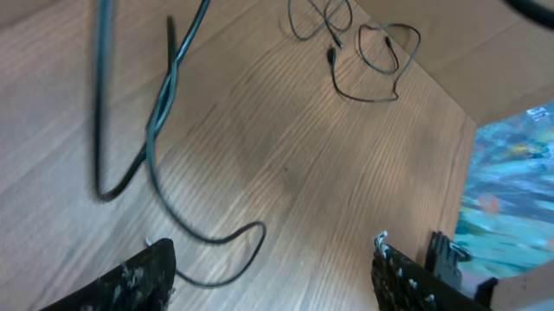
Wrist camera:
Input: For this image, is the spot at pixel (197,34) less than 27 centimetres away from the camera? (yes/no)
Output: No
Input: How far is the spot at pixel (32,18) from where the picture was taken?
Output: 37.7 centimetres
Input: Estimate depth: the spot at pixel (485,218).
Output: 105.6 centimetres
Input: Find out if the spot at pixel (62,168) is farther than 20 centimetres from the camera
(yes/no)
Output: Yes
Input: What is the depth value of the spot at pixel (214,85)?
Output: 46.3 centimetres
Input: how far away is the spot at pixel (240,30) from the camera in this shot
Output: 52.4 centimetres
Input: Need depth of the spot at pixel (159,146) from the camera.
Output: 39.6 centimetres
